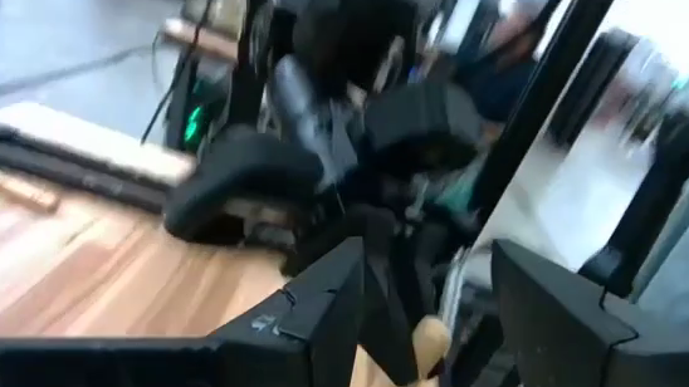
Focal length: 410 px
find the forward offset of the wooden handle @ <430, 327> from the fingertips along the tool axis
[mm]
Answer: 67
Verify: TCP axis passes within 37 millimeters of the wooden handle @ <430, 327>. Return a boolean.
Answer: false
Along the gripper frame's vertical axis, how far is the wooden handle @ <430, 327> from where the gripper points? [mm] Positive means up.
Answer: -74
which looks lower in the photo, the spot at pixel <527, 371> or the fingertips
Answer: the spot at pixel <527, 371>
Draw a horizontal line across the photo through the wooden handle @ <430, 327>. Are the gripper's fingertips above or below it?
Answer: above
